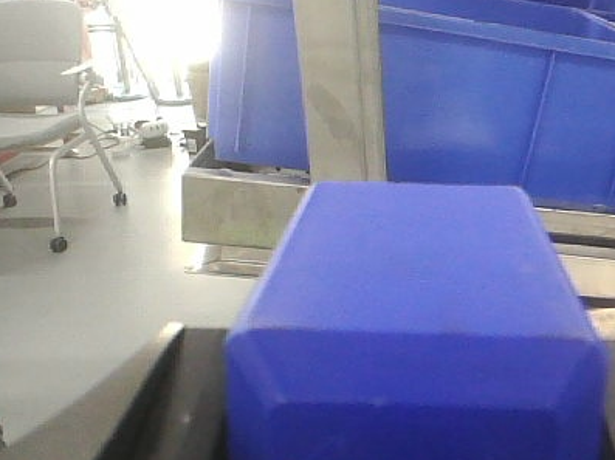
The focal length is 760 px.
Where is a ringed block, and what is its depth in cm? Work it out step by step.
Position in the image: (415, 285)
Edge pixels: (228, 404), (603, 404)
Span in the image = 603 - 228 = 375 px
Real span ≈ 4.1 cm
Depth = focal length * real span / span in the image = 760 * 4.1 / 375 = 8.3 cm
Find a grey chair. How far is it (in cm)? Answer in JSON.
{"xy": [20, 87], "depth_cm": 253.0}
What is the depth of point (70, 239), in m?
2.499
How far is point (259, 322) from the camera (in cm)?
8.2
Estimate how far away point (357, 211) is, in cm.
11.3
